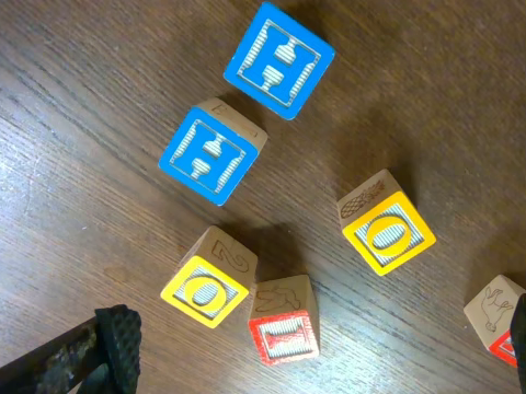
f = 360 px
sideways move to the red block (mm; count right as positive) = 92
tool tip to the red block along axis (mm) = 62
